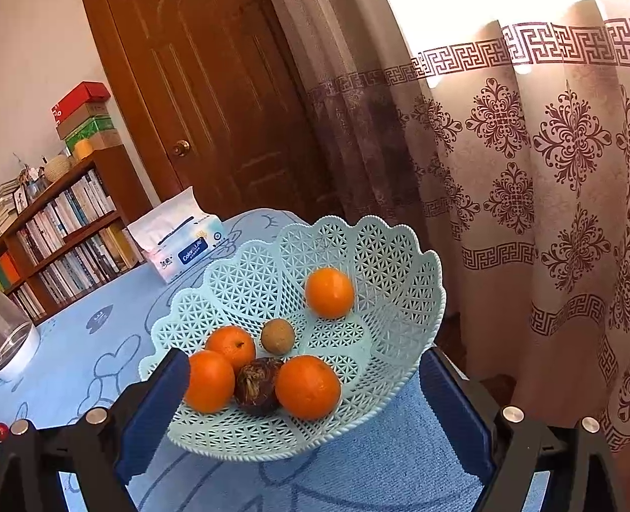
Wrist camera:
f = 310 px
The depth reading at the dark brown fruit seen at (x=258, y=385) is 18.1 cm.
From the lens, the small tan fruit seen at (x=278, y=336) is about 21.8 cm away.
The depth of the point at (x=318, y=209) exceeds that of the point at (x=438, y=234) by 48.3 cm.
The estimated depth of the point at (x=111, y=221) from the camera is 109.9 cm.
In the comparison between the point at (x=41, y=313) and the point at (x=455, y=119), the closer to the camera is the point at (x=455, y=119).
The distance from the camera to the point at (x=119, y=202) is 105.0 cm.
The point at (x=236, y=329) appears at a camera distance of 22.1 cm.
